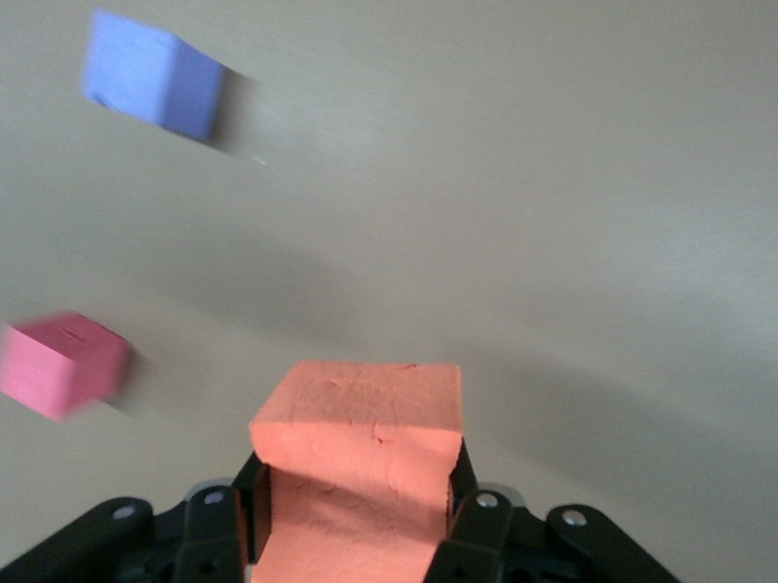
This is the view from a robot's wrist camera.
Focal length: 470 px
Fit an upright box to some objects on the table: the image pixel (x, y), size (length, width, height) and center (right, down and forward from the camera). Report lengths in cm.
1. blue cube: [147, 73]; [6.7, 6.0, 5.9]; [-16.8, -15.4, 34.6] cm

